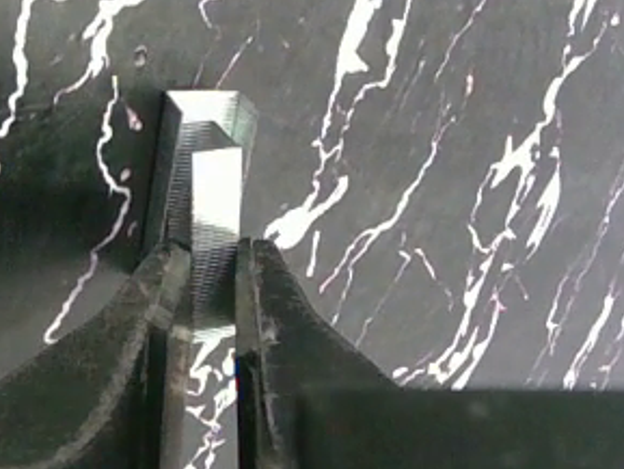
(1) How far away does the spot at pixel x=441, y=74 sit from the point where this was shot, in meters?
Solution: 0.197 m
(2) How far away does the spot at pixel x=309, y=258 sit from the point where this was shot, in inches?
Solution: 7.7 in
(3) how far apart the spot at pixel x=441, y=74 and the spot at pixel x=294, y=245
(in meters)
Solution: 0.048 m
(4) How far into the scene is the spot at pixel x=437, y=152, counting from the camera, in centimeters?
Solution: 21.2 cm
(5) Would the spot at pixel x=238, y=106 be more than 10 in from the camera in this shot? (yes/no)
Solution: no
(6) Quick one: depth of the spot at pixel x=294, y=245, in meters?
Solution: 0.188 m
